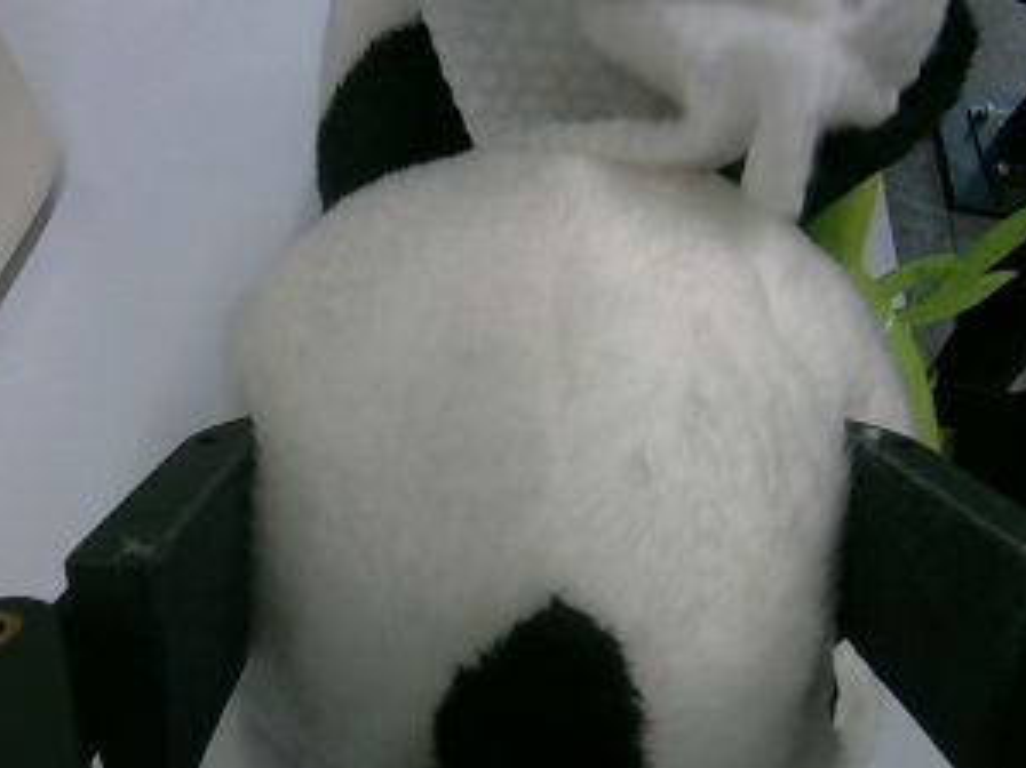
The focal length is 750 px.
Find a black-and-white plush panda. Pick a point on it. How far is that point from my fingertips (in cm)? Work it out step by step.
Where the fingertips would meet: pixel (540, 461), depth ~ 11.4 cm
Black-and-white plush panda: pixel (561, 358), depth ~ 7.3 cm
Ahead = object depth - fingertip depth = 7.3 - 11.4 = -4.1 cm
Right of the fingertips ~ -0.1 cm
Down from the fingertips ~ -1.3 cm
Straight-line distance = sqrt(ahead**2 + right**2 + down**2) = sqrt((-4.1)**2 + (-0.1)**2 + (-1.3)**2) = 4.3 cm
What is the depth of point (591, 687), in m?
0.07
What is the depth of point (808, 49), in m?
0.09
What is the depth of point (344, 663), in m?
0.07
